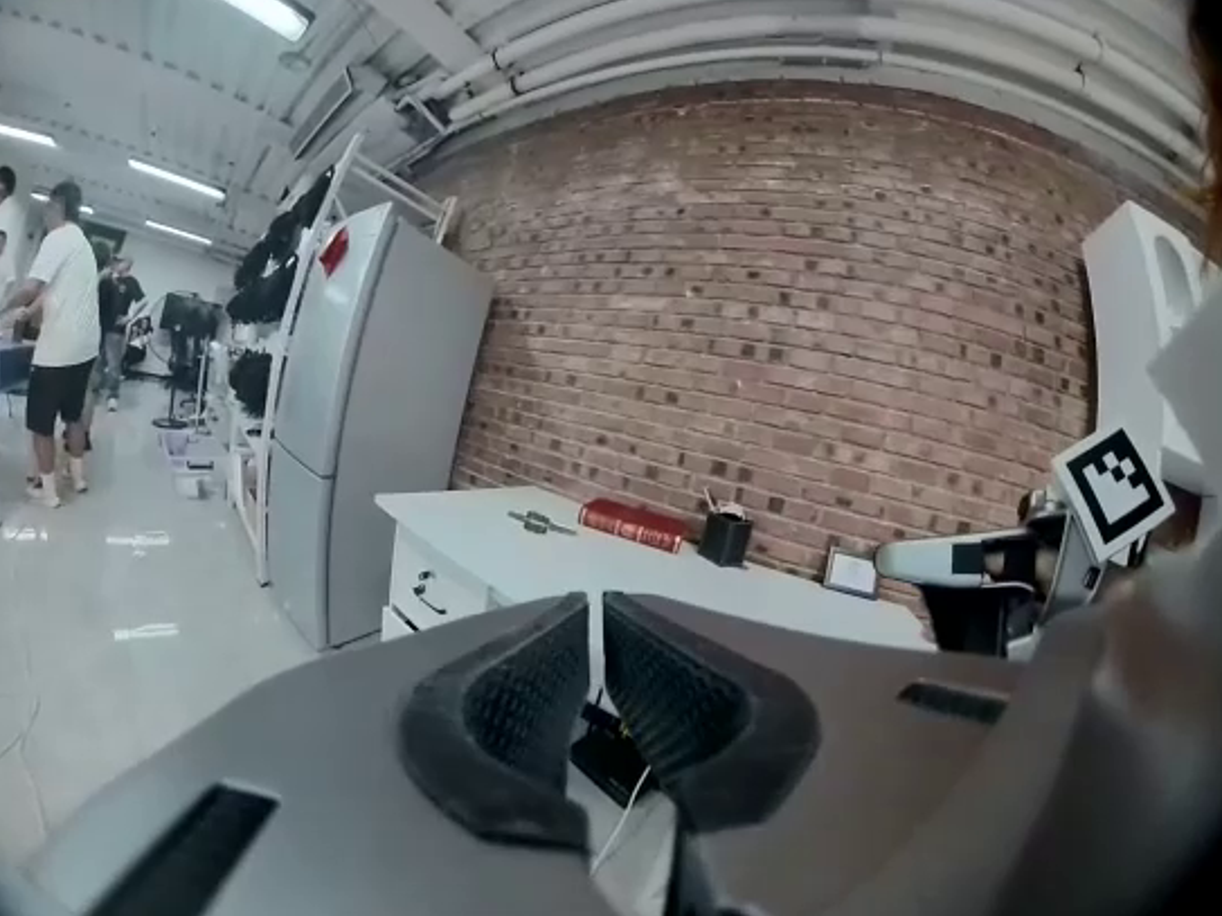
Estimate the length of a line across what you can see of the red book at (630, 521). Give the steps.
Physical span ~ 26.9 cm
Edges: (581, 506), (682, 538)
Span in pixels = sqrt((682 - 581)**2 + (538 - 506)**2) = 106 px
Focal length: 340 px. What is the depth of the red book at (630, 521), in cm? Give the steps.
Distance = focal length * physical span / span in pixels = 340 * 26.9 / 106 = 86.3 cm
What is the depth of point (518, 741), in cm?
6.5
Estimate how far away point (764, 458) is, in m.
0.866
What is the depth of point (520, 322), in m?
1.307
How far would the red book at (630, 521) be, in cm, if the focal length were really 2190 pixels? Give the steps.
Distance = focal length * physical span / span in pixels = 2190 * 26.9 / 106 = 555.8 cm
